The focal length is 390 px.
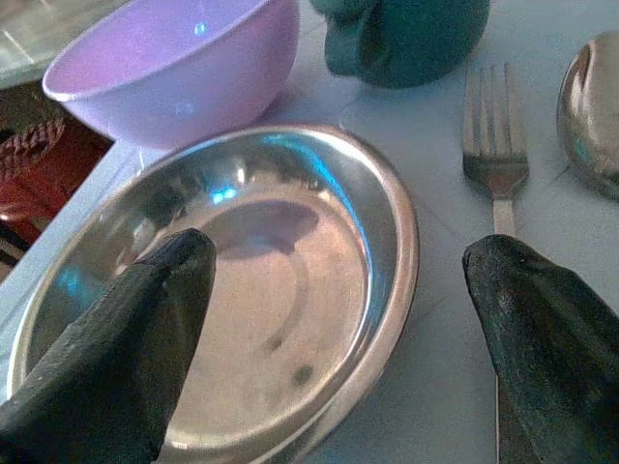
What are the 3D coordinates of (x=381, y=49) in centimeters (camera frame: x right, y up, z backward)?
(3.0, 7.2, -16.2)

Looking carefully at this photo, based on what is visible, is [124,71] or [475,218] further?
[124,71]

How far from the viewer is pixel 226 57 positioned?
6.32 inches

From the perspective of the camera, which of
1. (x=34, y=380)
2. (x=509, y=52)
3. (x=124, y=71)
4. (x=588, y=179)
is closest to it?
(x=34, y=380)

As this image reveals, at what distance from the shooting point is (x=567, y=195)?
0.426ft

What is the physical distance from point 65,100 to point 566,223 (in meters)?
0.200

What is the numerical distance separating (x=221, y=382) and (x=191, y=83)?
11.7cm

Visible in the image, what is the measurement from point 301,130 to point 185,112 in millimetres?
56

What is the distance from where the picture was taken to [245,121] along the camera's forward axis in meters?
0.199

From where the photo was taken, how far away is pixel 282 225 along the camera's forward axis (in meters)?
0.164

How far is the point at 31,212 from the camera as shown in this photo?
0.987 m

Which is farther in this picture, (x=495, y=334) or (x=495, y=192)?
(x=495, y=192)

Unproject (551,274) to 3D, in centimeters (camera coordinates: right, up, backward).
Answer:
(4.4, -0.9, -7.1)

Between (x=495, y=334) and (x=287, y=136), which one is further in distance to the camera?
(x=287, y=136)

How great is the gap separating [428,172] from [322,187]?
4.3 centimetres

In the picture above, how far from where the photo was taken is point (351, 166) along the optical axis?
0.462 ft

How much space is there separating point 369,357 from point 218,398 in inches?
2.61

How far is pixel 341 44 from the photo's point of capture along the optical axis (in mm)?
153

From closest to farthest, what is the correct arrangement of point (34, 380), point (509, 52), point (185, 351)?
point (34, 380)
point (185, 351)
point (509, 52)

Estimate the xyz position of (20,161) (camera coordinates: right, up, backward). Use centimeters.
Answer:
(-69.9, 15.3, -95.7)

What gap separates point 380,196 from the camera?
12.6 cm

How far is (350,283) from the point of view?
0.137 meters

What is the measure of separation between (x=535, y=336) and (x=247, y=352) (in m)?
0.094
